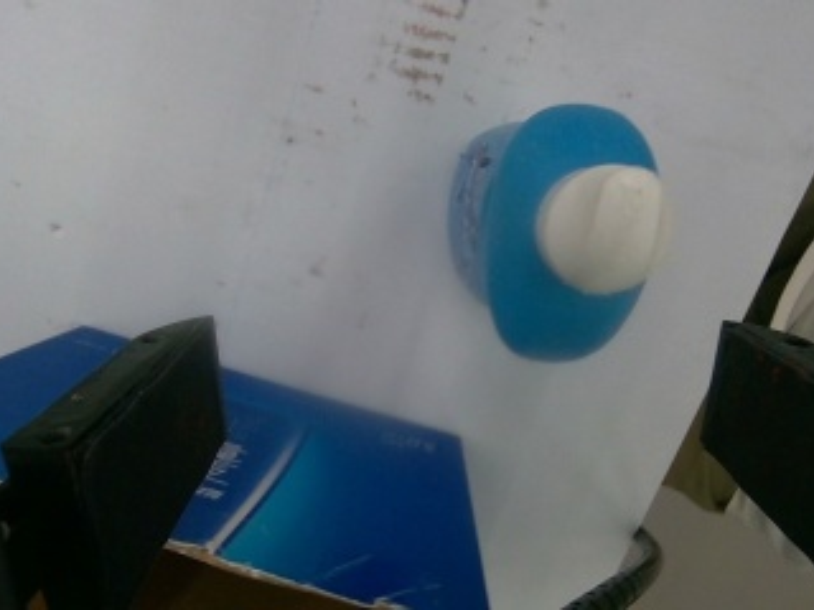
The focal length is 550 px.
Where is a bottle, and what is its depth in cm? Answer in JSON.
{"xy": [555, 235], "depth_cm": 14.0}
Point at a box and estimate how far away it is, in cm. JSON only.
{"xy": [288, 484], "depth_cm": 24.3}
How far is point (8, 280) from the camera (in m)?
0.330
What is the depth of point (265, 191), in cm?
32.0
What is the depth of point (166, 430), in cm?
7.8
